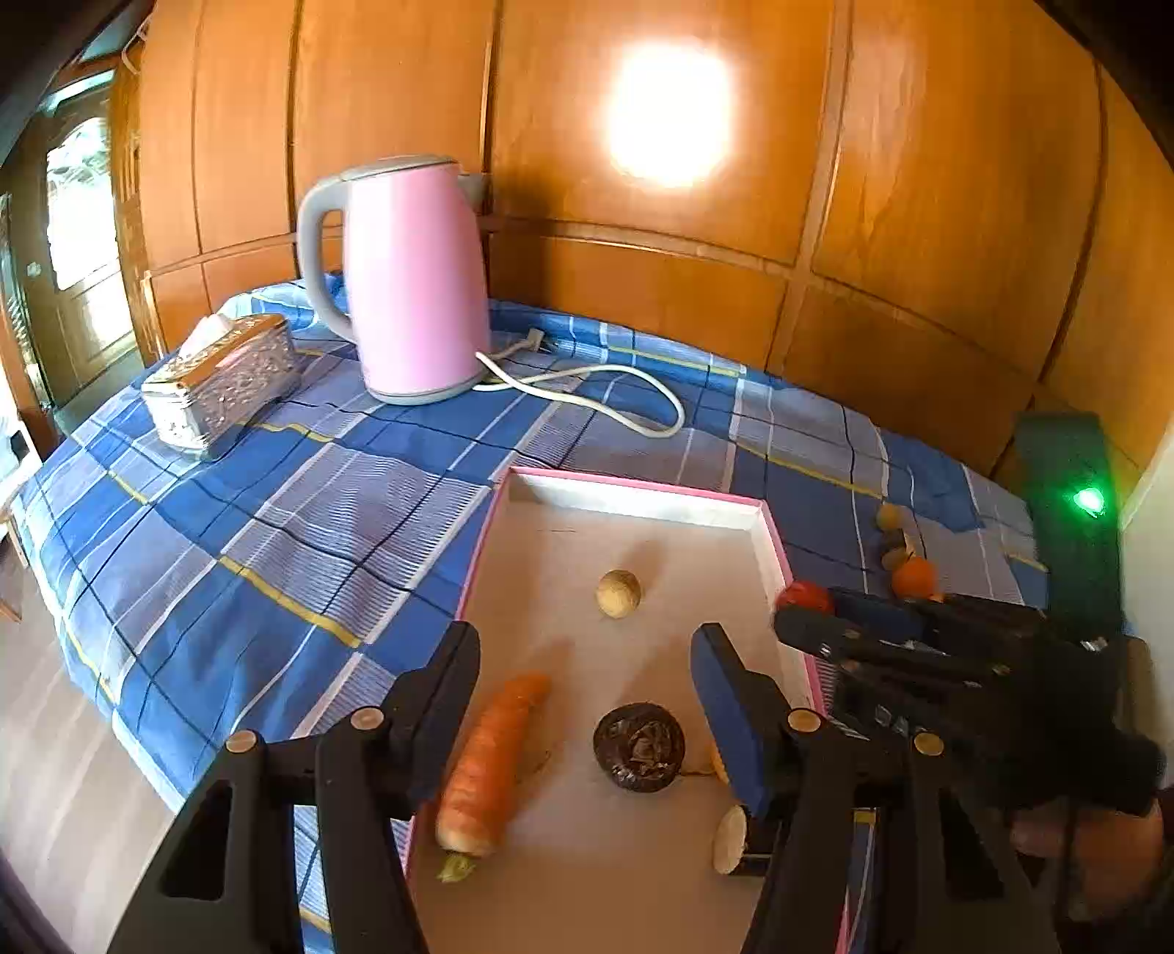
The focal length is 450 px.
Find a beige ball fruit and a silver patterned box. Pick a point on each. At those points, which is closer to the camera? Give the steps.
Beige ball fruit: pixel (617, 594), depth ≈ 24.7 cm
Silver patterned box: pixel (202, 398), depth ≈ 31.0 cm
Depths: 24.7 < 31.0
Answer: beige ball fruit
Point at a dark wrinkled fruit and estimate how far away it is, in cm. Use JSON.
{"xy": [637, 740], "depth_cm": 18.2}
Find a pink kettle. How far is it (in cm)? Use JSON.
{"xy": [417, 323], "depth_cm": 37.0}
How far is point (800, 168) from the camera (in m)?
0.33
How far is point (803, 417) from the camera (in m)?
0.46
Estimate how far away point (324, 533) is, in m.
0.29
